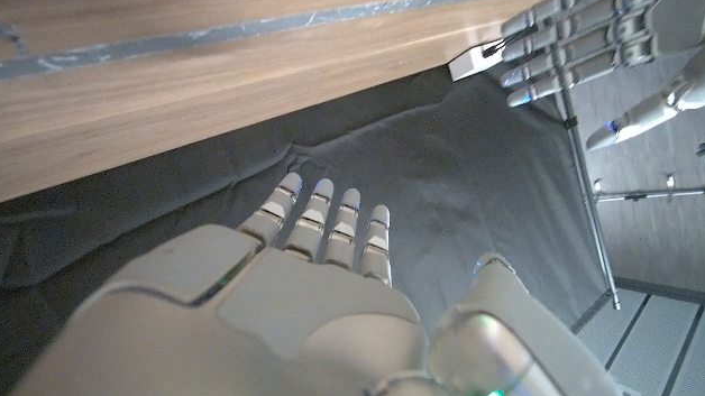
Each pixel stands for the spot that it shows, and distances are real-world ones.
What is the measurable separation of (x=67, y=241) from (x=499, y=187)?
84.9 cm

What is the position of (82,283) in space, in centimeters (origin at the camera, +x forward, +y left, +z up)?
(35.3, 37.7, -11.1)

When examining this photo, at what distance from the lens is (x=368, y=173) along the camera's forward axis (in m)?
0.53

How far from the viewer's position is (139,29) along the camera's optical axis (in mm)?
164

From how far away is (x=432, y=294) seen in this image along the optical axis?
0.57m

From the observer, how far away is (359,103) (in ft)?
1.79

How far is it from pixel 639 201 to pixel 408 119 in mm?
1721

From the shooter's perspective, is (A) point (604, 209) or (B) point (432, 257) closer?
(B) point (432, 257)

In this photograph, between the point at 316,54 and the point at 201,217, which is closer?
the point at 316,54

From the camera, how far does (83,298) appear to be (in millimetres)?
352

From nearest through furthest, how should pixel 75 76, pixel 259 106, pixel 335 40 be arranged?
pixel 75 76
pixel 335 40
pixel 259 106

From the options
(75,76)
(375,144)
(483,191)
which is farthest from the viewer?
(483,191)

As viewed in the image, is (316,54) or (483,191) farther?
(483,191)

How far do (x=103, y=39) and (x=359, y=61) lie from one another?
289mm

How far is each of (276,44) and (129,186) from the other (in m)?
0.32

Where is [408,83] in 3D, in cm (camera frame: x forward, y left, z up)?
(61.0, -13.5, 25.6)

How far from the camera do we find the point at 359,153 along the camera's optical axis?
1.733 ft

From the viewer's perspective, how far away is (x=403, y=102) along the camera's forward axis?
0.60 m

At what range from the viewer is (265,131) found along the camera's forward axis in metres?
0.46

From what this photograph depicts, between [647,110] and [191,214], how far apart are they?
0.56 m

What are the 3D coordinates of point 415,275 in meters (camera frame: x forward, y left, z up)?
(0.557, -0.144, -0.163)

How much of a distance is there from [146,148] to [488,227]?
71.4 centimetres

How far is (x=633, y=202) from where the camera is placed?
1407mm
